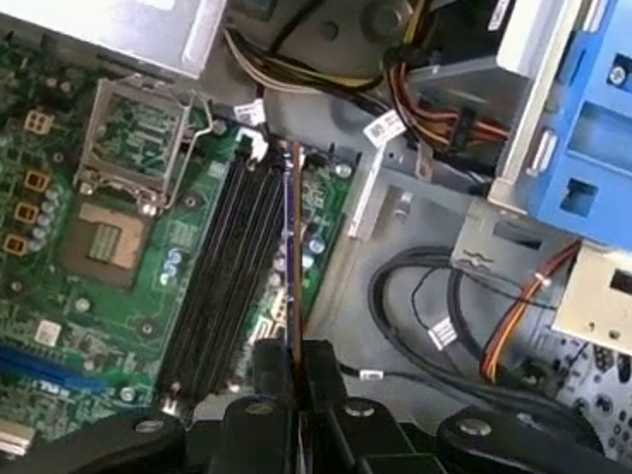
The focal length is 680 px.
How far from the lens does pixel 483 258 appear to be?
1.152ft

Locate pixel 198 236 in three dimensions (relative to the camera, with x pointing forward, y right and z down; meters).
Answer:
(0.371, -0.065, -0.001)

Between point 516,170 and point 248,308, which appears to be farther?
point 248,308

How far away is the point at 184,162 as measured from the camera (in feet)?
1.169

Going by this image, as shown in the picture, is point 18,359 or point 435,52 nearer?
point 435,52

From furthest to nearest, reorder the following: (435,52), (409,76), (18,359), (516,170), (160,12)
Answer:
(18,359)
(409,76)
(435,52)
(516,170)
(160,12)

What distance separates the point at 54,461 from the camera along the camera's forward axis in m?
0.098

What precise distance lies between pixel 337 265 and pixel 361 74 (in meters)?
0.109

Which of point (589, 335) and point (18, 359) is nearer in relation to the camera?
point (589, 335)

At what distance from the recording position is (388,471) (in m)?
0.099

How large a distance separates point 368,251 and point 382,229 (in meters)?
0.015

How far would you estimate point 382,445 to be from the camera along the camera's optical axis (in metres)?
0.108

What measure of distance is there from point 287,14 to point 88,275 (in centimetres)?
18.0

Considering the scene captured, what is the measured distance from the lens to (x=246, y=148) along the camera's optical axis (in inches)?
13.75

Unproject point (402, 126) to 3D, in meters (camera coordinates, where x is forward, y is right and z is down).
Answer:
(0.349, 0.044, -0.057)

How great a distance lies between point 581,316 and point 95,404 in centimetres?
26.1

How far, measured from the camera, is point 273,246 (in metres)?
0.372

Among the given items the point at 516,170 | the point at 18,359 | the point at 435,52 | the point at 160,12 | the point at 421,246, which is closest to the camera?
the point at 160,12

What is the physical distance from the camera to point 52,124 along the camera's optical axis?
1.138 feet

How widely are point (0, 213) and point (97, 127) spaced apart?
2.91 inches

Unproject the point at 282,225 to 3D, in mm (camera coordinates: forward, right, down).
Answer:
(371, -19, -6)

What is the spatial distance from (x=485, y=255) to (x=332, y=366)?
0.213 m

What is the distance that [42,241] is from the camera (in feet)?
1.170
